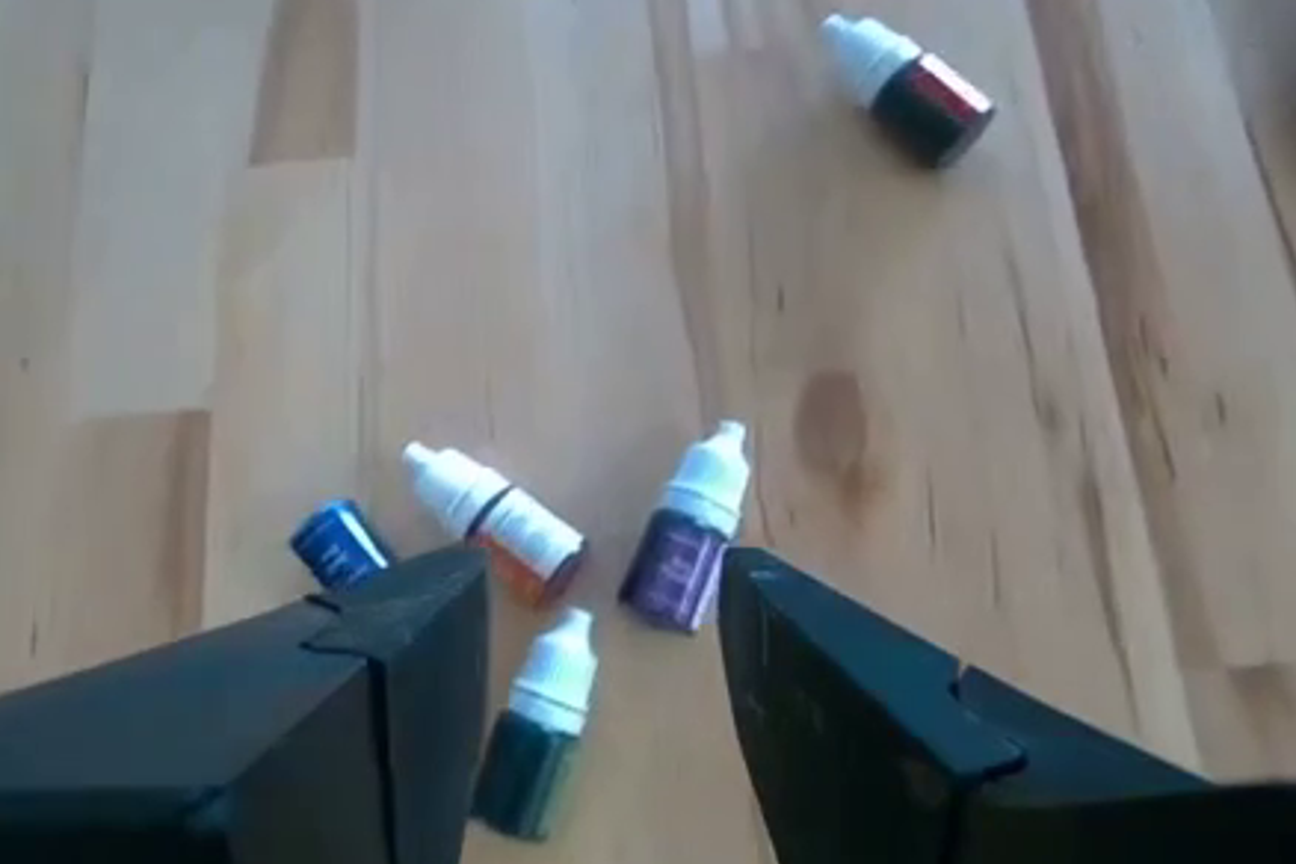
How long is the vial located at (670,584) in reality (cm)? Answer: 5.0
